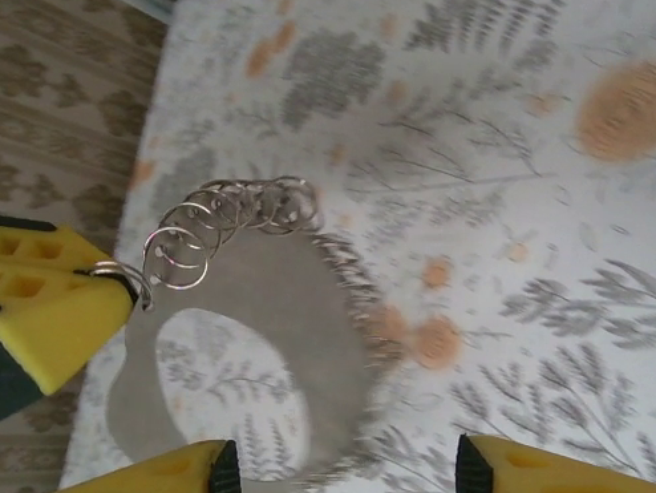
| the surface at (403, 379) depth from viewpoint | 11.3 in |
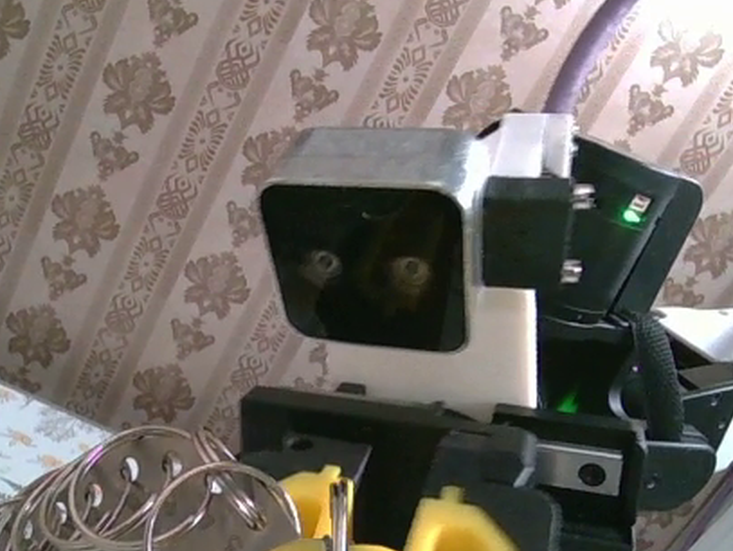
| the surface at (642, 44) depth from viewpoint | 26.1 in |
